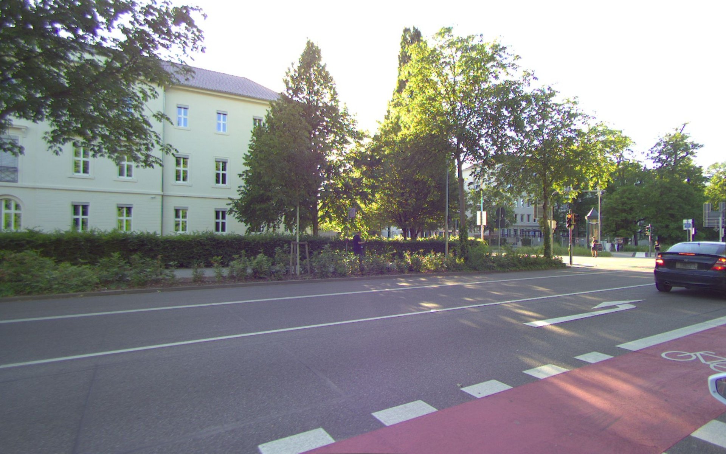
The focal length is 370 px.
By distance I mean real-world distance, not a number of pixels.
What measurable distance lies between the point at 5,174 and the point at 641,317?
113 feet

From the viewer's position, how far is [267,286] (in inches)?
436

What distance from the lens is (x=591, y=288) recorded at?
10.4 m

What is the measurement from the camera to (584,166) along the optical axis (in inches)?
809

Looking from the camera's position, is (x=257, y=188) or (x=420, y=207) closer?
(x=257, y=188)

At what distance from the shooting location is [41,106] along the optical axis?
9.51 m

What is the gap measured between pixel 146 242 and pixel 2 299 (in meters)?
7.13

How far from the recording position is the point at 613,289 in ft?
32.7

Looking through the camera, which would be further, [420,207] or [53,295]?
[420,207]

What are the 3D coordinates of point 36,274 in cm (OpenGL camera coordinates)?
(-871, -114, -984)

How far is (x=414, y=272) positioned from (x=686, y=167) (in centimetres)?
5670

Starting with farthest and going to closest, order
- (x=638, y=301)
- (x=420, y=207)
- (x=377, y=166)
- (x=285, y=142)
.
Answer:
(x=420, y=207)
(x=377, y=166)
(x=285, y=142)
(x=638, y=301)

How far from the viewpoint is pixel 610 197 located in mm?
53903

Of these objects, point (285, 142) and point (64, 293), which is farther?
point (285, 142)

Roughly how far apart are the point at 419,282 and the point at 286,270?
5368 millimetres

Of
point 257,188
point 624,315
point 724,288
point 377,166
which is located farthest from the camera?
point 377,166

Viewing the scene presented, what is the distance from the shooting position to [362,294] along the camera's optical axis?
943 cm

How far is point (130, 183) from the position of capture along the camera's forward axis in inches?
1103

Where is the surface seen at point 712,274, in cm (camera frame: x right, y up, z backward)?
(861, -107, -923)

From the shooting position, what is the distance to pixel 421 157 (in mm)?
19640

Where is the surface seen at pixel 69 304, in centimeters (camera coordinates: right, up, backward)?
(-641, -155, -805)

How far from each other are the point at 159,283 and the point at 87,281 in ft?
5.77

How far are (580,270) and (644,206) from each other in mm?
47556
